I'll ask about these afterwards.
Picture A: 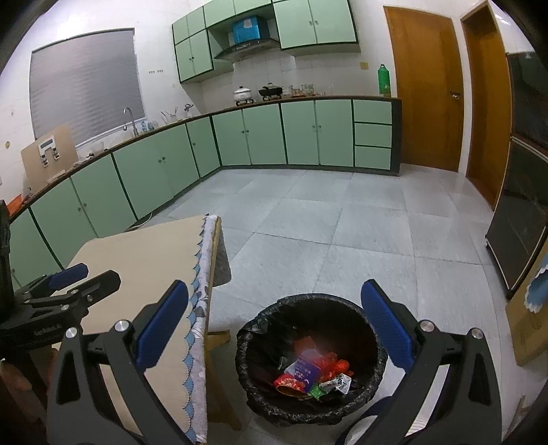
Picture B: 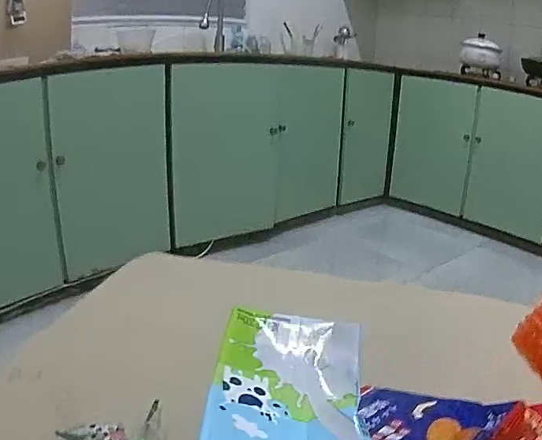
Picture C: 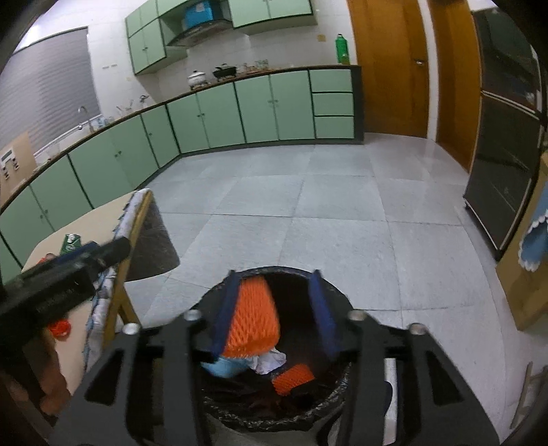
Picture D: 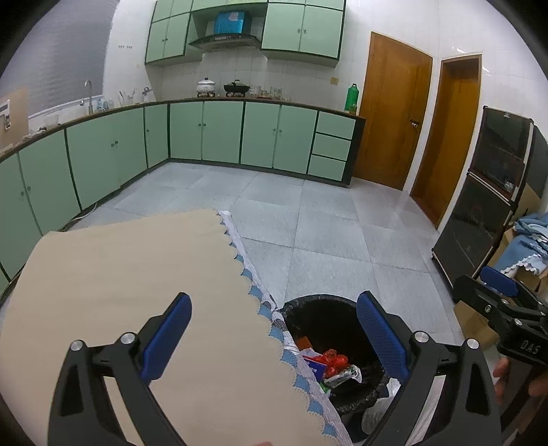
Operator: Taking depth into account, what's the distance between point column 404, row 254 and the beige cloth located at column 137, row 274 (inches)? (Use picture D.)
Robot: 58.7in
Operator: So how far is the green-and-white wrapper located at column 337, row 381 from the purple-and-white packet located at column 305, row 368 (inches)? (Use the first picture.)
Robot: 5.2in
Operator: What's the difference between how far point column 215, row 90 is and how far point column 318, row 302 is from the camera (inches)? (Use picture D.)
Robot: 59.5in
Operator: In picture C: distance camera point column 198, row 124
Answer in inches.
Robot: 77.6in
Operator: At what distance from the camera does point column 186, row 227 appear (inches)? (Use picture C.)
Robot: 44.2in
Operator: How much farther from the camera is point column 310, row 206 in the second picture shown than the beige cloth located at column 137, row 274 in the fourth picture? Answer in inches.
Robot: 74.1in
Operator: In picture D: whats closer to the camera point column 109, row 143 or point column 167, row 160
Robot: point column 109, row 143
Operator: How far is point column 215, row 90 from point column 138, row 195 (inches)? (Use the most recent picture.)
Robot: 62.9in
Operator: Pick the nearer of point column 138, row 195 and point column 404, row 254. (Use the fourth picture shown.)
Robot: point column 404, row 254
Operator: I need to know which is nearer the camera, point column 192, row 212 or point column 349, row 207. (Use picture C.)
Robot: point column 349, row 207
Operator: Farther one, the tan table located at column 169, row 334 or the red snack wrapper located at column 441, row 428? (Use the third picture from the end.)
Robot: the tan table
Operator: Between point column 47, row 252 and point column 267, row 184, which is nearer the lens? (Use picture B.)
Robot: point column 47, row 252
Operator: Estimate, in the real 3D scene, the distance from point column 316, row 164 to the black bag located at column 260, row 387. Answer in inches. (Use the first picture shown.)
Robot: 78.0in
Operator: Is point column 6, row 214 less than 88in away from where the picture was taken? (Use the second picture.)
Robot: yes
